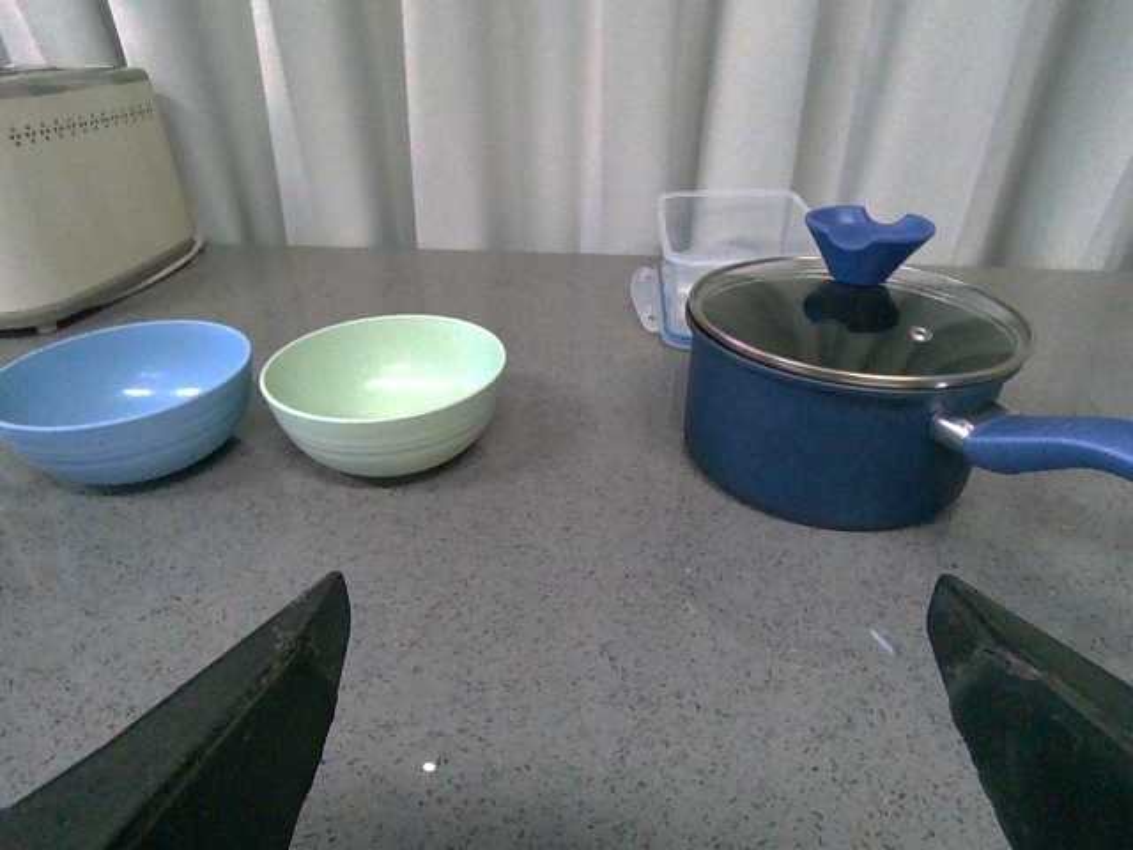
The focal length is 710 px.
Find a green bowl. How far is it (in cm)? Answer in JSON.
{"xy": [383, 394], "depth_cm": 45.0}
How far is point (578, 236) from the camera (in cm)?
76.8
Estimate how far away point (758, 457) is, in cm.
35.3
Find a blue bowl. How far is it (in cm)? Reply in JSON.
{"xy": [128, 402], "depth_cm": 43.3}
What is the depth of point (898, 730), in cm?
25.7
